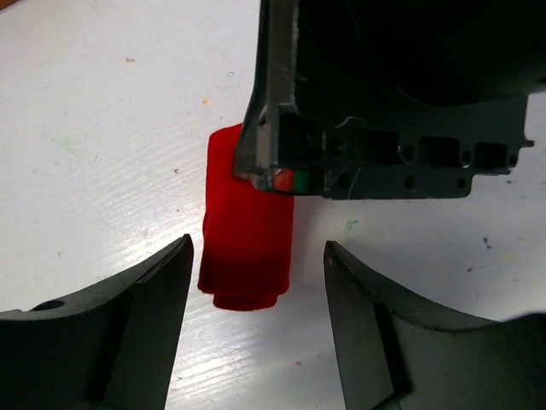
Robot, how far are your fingertips from the red fabric sock @ column 247, row 224? [inches]
Answer:
0.5 inches
